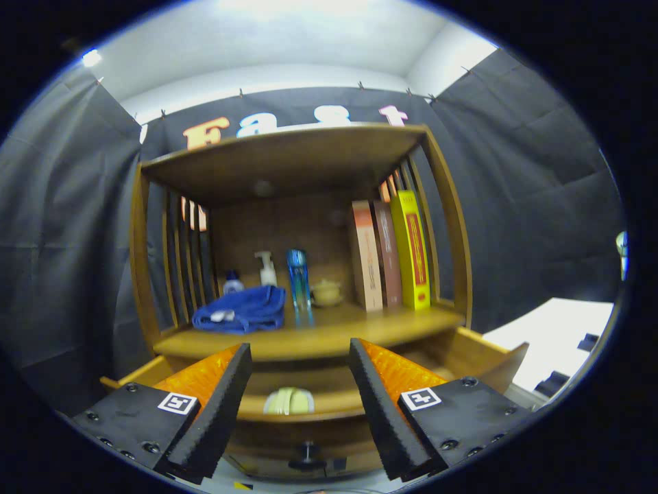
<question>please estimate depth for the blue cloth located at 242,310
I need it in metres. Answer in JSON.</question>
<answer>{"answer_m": 0.41}</answer>
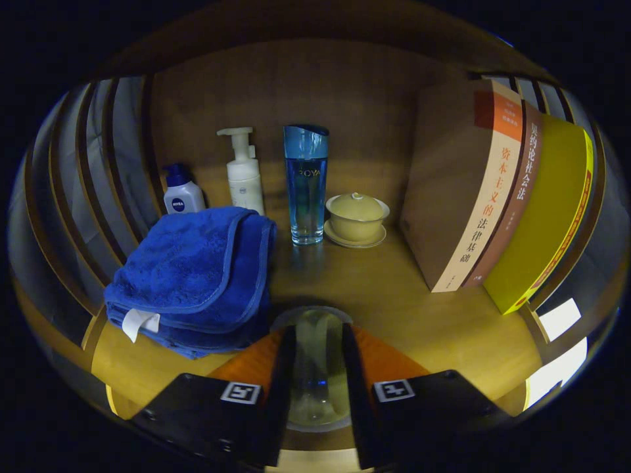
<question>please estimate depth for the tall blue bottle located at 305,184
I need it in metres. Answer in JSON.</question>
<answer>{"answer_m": 0.26}</answer>
